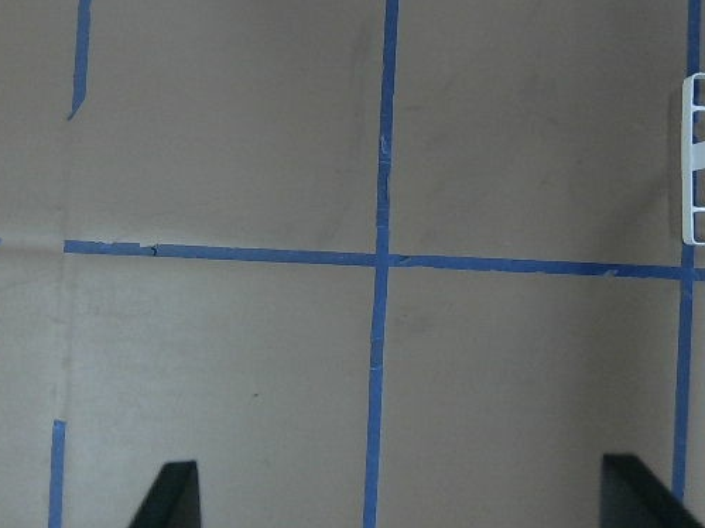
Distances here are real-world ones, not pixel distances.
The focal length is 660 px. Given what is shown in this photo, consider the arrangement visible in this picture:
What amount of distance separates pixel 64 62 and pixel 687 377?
546 millimetres

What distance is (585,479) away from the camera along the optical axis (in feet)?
1.697

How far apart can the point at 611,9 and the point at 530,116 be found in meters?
0.106

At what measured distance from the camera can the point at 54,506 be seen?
20.47 inches

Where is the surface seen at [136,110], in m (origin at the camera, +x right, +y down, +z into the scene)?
(-0.170, -0.121, 0.512)

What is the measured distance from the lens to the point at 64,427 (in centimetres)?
51.8

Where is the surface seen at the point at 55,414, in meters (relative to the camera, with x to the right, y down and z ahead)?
(-0.233, 0.118, 0.518)

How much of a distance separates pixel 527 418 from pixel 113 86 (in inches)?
16.35

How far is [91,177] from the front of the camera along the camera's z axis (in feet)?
1.684

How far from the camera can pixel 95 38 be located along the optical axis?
1.675 ft

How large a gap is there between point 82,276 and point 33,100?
14.4cm

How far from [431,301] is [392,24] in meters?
0.219

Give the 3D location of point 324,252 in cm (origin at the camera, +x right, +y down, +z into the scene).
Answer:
(-2.2, -0.9, 51.4)

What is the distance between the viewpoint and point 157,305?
1.692ft

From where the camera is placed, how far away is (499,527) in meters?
0.519

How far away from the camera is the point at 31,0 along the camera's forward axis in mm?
510

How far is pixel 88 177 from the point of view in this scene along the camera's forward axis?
513 mm

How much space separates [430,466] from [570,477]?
0.108 m
